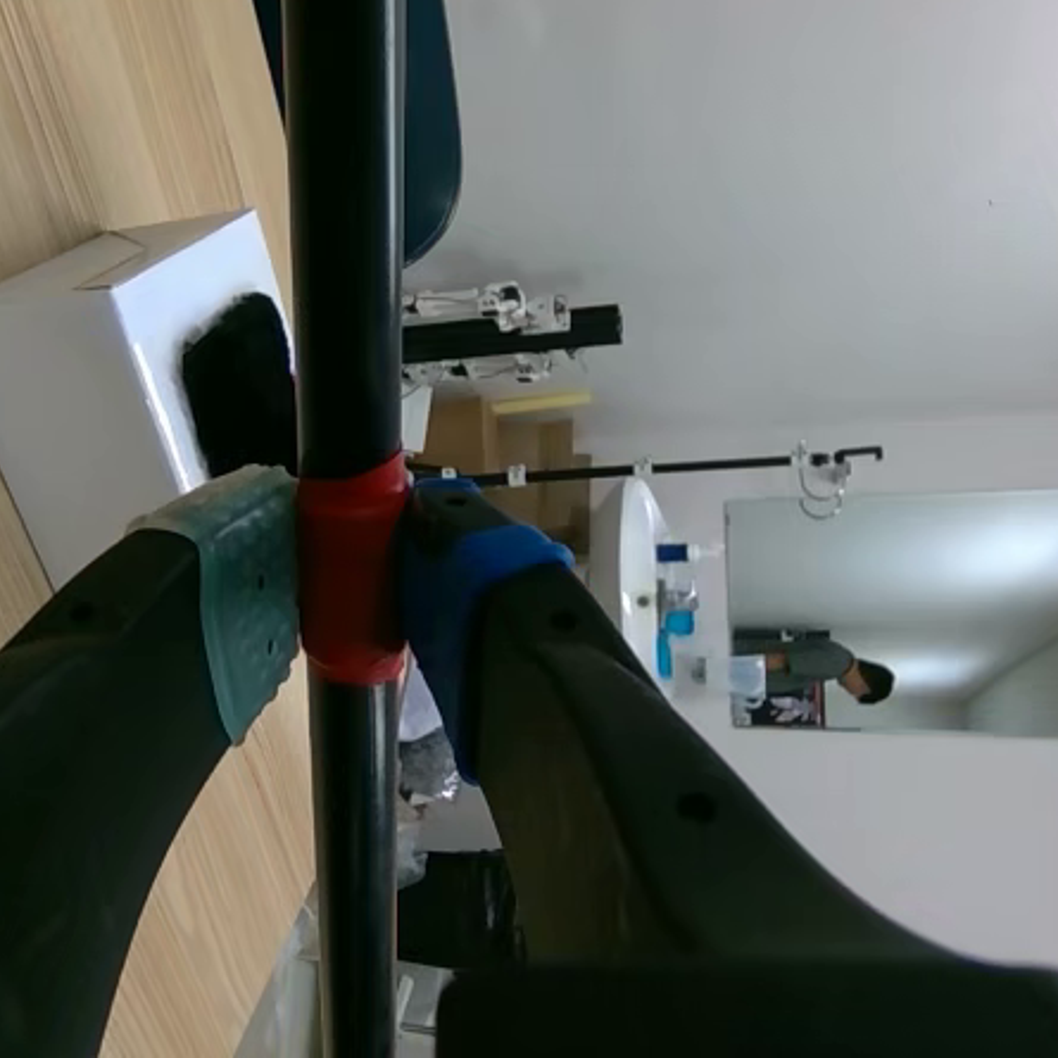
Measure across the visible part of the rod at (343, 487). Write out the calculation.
Physical span ≈ 1.3 cm
Edge pixels: (298, 487), (402, 487)
Span in the image = 402 − 298 = 104 px
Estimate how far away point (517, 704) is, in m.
0.088
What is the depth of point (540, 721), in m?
0.082
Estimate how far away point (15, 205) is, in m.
0.363
